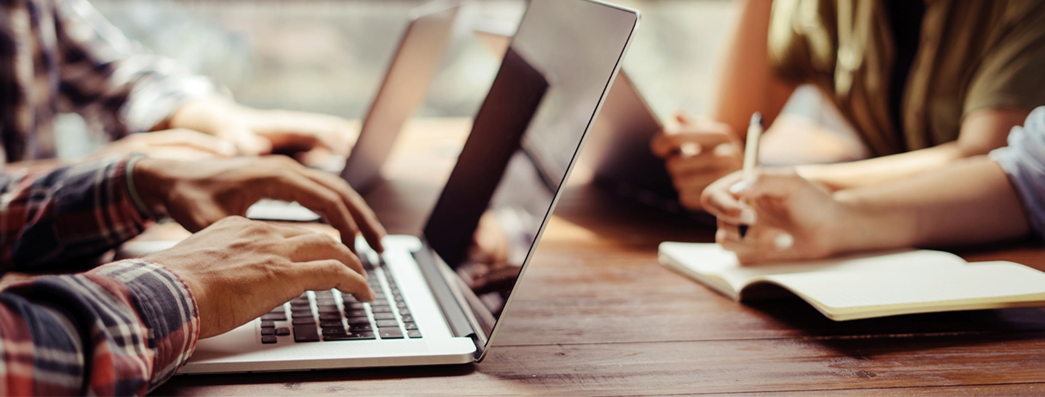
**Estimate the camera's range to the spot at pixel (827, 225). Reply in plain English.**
In this image, the depth of the spot at pixel (827, 225) is roughly 1.01 m.

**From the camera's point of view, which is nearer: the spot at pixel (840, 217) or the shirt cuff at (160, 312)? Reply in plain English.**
Out of the spot at pixel (840, 217) and the shirt cuff at (160, 312), closest to the camera is the shirt cuff at (160, 312).

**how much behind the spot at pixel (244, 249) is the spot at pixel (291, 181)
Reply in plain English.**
Relative to the camera, the spot at pixel (291, 181) is deeper than the spot at pixel (244, 249) by 0.18 m.

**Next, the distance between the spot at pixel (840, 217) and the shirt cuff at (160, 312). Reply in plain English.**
The shirt cuff at (160, 312) lies at a distance from the spot at pixel (840, 217) of about 0.68 m.

